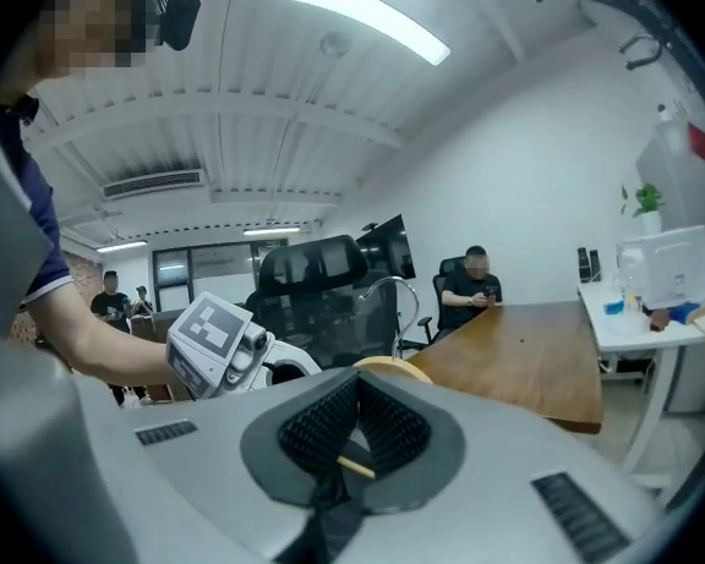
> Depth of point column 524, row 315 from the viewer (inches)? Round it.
28 in.
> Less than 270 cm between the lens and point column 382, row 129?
Yes.
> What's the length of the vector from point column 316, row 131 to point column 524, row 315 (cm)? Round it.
253 cm.
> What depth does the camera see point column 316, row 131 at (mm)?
1757 mm.
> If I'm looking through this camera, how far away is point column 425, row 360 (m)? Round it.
0.59 m.
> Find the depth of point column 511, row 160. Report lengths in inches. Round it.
41 in.
